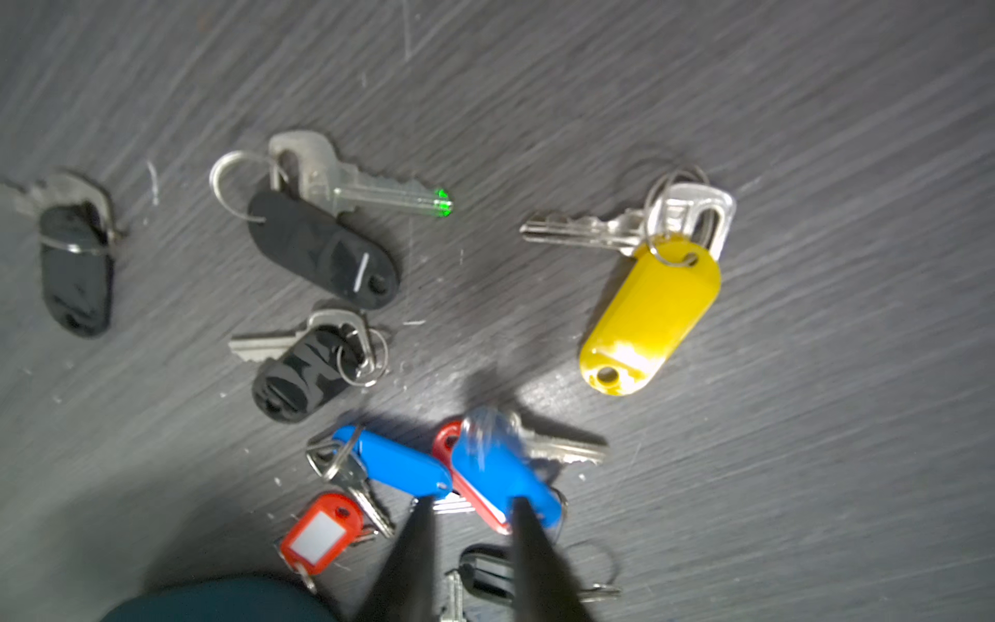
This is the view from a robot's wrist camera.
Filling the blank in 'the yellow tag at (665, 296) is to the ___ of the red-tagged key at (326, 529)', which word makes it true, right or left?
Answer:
Right
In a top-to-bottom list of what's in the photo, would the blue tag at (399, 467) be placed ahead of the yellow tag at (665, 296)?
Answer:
No
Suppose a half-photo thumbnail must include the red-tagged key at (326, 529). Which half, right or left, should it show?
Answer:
Left
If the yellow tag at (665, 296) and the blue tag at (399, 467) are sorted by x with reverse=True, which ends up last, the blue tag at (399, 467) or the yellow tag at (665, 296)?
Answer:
The blue tag
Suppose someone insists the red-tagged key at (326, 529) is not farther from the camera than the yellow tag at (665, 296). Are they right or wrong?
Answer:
Wrong
